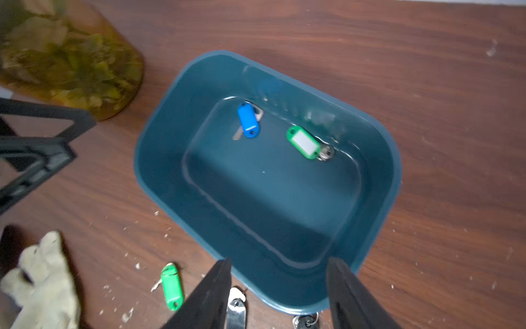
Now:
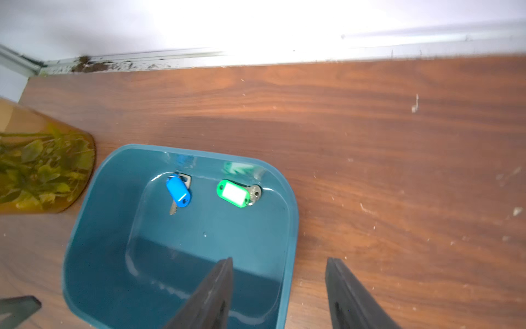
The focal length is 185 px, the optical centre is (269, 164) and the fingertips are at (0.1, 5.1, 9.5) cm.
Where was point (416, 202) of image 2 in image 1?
[479, 139]
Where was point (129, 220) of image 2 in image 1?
[193, 131]
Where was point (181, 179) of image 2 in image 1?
[254, 109]
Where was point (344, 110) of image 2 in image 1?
[415, 48]
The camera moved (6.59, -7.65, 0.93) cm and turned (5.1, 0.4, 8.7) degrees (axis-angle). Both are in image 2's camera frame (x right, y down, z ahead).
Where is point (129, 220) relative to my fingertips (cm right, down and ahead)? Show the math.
Same point in image 1: (193, 131)
Lens distortion: small, but non-square pixels can throw off triangulation
Depth by eye ≈ 25.2 cm
Right of the camera ≈ -19.1 cm
Down from the camera ≈ 7.1 cm
From the fingertips = (right, down, depth) - fingertips = (-19.1, 7.1, 25.2) - (0.1, 5.1, 9.5) = (-19.2, 2.0, 15.7) cm
Would the fingertips close on that exact spot? no
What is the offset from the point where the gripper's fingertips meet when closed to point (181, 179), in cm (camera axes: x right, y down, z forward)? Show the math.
Same point in image 1: (254, 109)
Lens distortion: small, but non-square pixels can throw off triangulation
Depth by eye ≈ 26.1 cm
Right of the camera ≈ -12.4 cm
Down from the camera ≈ 1.9 cm
From the fingertips = (right, down, depth) - fingertips = (-12.4, 1.9, 26.1) - (0.1, 5.1, 9.5) = (-12.5, -3.2, 16.6) cm
Would the fingertips close on that exact spot? no
